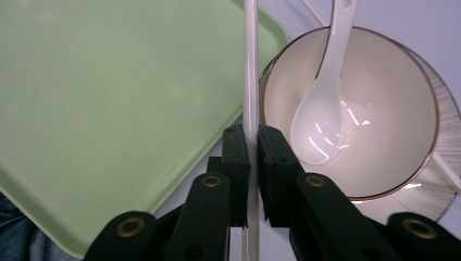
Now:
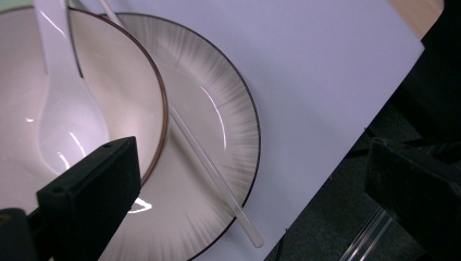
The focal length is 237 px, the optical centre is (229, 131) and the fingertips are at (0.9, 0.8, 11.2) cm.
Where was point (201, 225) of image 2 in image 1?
[418, 206]
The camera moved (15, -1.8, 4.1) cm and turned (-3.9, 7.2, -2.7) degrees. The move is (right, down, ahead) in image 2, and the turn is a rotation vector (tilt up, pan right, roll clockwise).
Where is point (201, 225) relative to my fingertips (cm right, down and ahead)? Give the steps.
Match in image 1: (418, 206)
Lens distortion: small
Without the rotation = (418, 206) rotated by (3.9, -7.2, 2.7) degrees = (368, 190)
Shift in x = 368 - 201 = 167 px
Pixels from centre = 368 - 229 = 139 px
Depth = (focal length · move right - pixels from centre · move ahead) / shift = (237 · 15 - 139 · 4.1) / 167 = (3555 - 569.9) / 167 = 2985.1 / 167 = 17.9 cm
Right of the camera = (x - centre x) · depth / focal length = (201 - 229) · 17.9 / 237 = -2.1 cm
Down from the camera = (y - centre y) · depth / focal length = (225 - 131) · 17.9 / 237 = 7.1 cm
From the fingertips = (right, down, depth) - fingertips = (-2.1, 7.1, 17.9) - (0.9, 0.8, 11.2) = (-3.0, 6.3, 6.7) cm
Between the fingers? no
